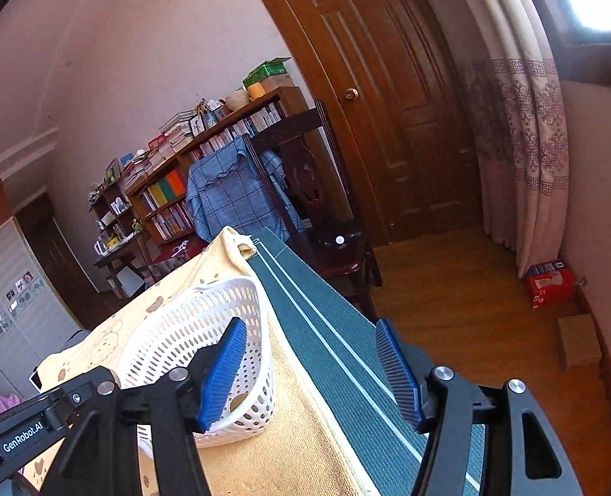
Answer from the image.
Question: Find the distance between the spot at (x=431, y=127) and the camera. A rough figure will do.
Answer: 1138 mm

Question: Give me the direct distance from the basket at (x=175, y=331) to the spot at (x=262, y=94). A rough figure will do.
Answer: 1218 mm

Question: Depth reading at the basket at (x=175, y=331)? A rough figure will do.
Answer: 256 mm

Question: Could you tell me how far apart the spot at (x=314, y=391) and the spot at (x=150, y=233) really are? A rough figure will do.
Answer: 2250 mm

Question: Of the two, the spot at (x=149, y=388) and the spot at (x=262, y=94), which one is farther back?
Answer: the spot at (x=262, y=94)

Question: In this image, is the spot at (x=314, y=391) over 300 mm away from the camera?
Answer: no

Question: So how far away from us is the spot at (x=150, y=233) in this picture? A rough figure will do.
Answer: 1981 mm

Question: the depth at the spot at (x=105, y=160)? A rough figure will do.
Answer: 2053 mm

